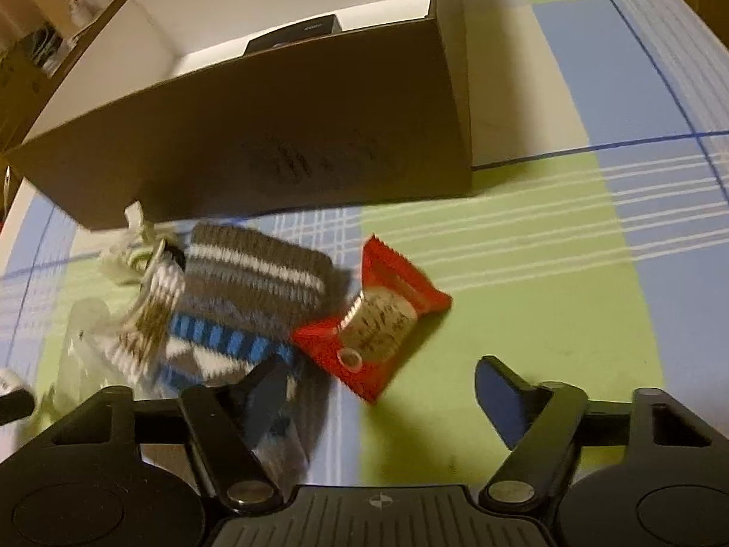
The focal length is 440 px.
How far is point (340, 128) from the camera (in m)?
0.211
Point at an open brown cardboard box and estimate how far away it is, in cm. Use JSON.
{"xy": [273, 142], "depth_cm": 22.4}
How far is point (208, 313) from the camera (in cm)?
20.9
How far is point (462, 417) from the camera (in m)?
0.193
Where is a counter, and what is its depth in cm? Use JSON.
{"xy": [648, 262], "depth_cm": 20.0}
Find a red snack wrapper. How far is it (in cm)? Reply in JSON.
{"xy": [375, 321], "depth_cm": 20.0}
